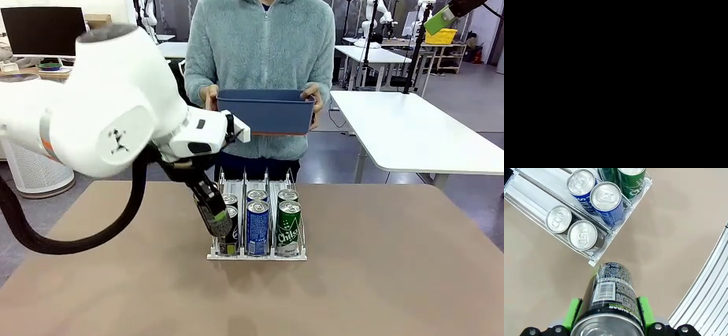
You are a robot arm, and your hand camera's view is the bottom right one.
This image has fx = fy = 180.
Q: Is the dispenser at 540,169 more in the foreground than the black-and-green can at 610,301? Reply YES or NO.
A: NO
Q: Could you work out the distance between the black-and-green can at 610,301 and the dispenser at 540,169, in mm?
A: 473 millimetres
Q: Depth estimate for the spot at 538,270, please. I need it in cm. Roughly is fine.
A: 43 centimetres
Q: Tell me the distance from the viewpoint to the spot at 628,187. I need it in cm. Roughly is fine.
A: 33 centimetres
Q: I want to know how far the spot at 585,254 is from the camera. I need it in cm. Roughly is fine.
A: 41 centimetres
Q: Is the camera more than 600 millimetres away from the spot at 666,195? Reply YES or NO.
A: NO
